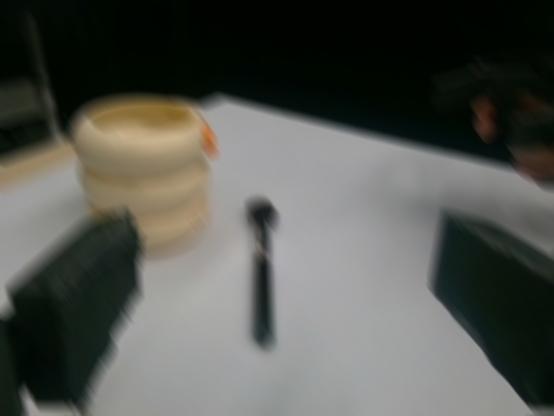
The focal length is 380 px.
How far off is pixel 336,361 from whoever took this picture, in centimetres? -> Depth: 23.7 cm.
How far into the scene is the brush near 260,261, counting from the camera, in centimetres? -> The camera is 28.9 cm from the brush near 260,261.
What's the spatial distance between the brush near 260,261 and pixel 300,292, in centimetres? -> Close to 3.8 cm.
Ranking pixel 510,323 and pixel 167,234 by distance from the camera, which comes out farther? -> Pixel 167,234 is more distant.
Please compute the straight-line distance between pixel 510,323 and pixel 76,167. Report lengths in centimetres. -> I get 42.2 cm.
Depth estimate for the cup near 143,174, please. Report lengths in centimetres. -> Approximately 25.4 cm.
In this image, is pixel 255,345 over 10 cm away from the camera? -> yes
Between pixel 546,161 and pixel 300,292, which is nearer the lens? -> Pixel 300,292 is closest.
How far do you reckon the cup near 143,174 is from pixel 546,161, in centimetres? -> About 34.3 cm apart.
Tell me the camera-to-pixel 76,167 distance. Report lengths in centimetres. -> The depth is 39.9 cm.
